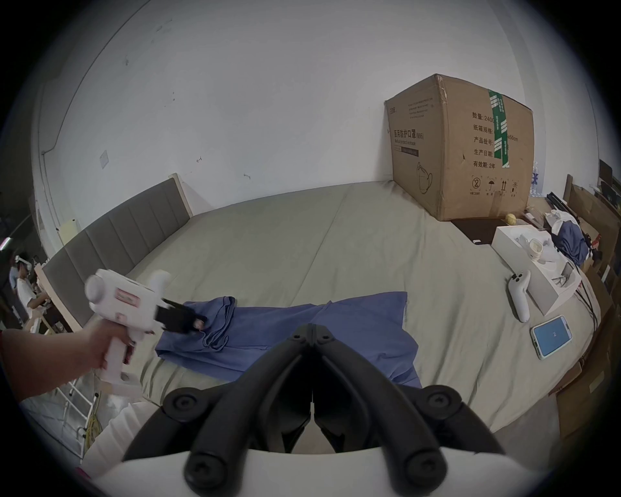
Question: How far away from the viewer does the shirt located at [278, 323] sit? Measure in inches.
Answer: 12.2 inches

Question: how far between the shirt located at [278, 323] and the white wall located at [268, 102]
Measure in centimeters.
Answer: 115.5 centimeters

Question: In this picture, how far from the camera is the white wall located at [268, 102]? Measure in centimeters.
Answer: 84.9 centimeters

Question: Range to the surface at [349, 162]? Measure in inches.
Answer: 40.4 inches

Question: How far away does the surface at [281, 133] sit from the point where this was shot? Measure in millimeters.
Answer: 957 millimeters

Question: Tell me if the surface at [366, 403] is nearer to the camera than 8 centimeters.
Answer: Yes

